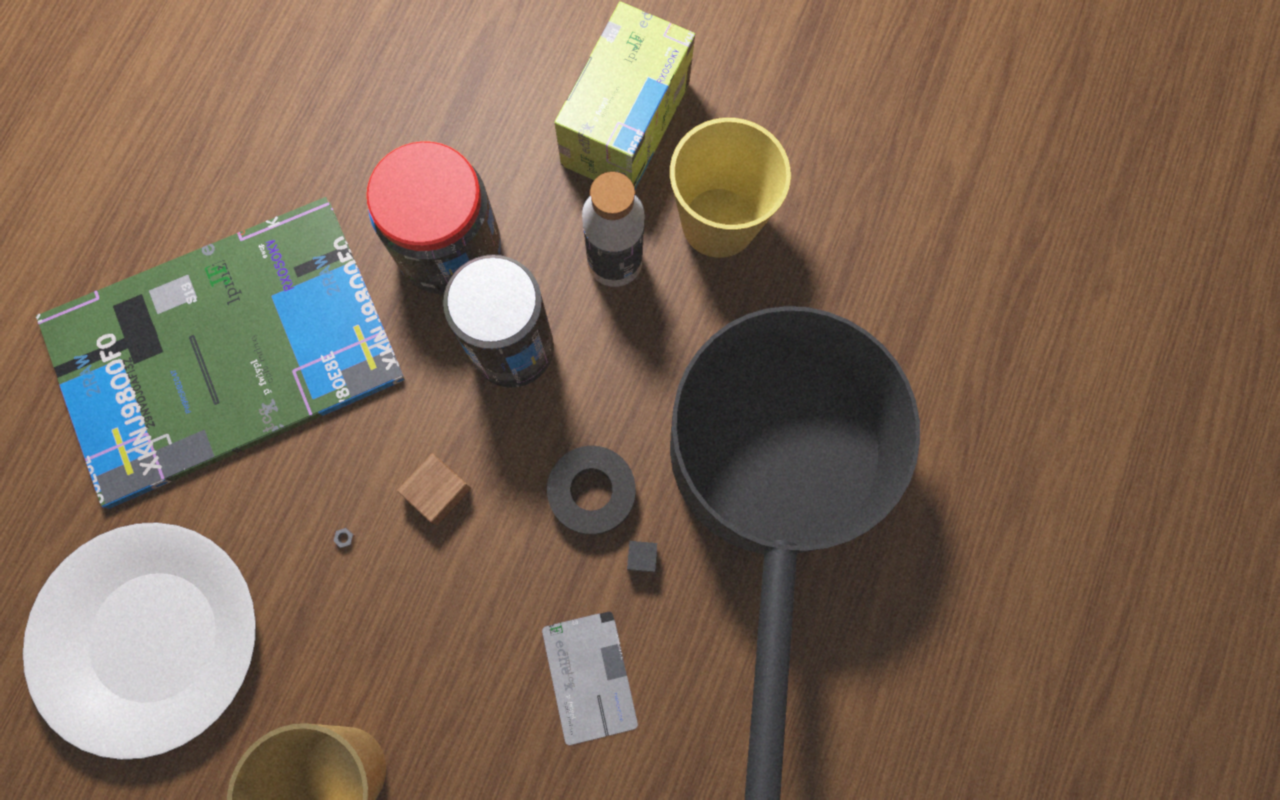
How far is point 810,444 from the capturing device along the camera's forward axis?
74.1 cm

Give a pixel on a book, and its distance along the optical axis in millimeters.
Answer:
(217, 351), 744 millimeters

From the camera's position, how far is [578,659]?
2.318ft

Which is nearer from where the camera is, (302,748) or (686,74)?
(302,748)

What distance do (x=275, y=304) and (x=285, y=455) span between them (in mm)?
120

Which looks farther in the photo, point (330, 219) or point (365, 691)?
point (330, 219)

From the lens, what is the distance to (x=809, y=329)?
70.3 centimetres

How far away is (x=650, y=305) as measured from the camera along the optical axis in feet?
2.521

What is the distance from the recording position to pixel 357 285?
75.7 cm

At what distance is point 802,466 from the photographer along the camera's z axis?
2.418 ft

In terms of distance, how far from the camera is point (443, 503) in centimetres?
70.6

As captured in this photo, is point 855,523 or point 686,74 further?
point 686,74

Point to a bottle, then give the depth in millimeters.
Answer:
(613, 230), 672 millimeters

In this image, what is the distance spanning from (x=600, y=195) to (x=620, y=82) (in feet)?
0.435

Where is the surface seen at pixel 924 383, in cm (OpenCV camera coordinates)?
(22.6, -1.3, 75.7)

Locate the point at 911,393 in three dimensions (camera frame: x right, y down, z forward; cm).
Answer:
(18.7, -0.4, 65.7)

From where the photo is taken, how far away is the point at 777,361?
755mm

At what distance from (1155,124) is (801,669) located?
54.7 centimetres

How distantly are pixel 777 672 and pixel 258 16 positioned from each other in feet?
2.255
